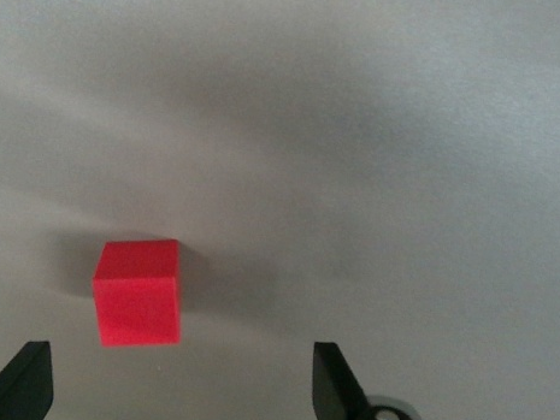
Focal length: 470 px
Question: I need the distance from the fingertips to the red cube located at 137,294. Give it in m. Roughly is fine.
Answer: I'd put it at 0.04 metres.

